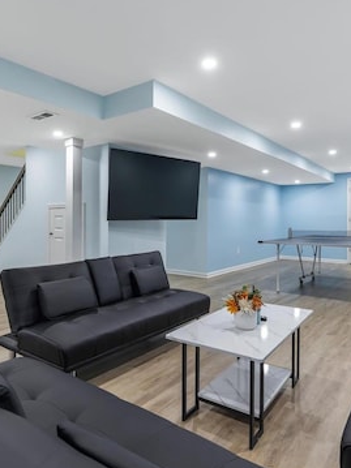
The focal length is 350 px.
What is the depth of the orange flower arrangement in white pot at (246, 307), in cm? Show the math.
Edge pixels: (245, 285), (245, 330)
True size ≈ 30.1 cm
Size in pixels = 330 - 285 = 45 px
Distance = focal length · true size / size in pixels = 350 · 30.1 / 45 = 234.1 cm
